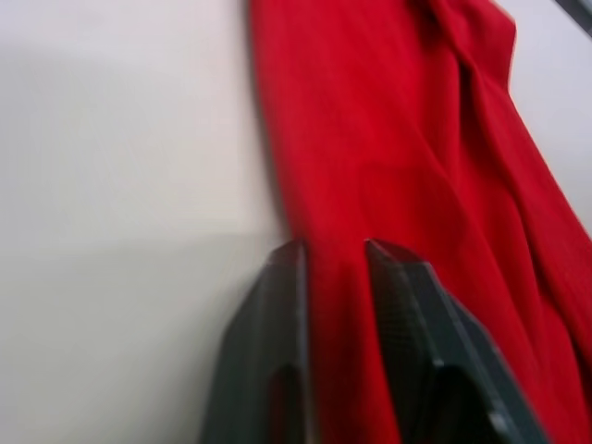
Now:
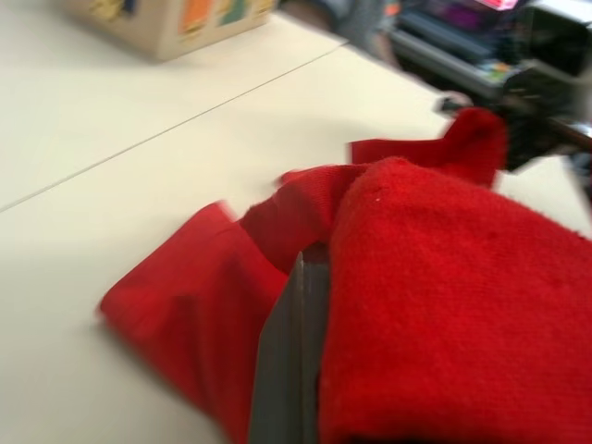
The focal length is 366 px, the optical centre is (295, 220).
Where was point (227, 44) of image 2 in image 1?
out of view
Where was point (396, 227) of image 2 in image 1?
moved
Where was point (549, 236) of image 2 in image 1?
on the gripper
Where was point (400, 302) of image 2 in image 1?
moved
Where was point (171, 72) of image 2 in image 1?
out of view
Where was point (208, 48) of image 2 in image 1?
out of view
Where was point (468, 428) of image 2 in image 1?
on the gripper
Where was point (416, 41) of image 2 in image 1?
out of view
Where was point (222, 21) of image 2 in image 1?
out of view
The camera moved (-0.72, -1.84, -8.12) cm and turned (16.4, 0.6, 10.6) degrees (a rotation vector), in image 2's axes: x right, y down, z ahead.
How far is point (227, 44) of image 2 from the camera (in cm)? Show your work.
In image 1: out of view, so can't triangulate
Estimated depth ≈ 40.9 cm
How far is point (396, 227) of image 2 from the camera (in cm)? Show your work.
In image 1: it moved, so can't triangulate
Estimated depth ≈ 6.0 cm
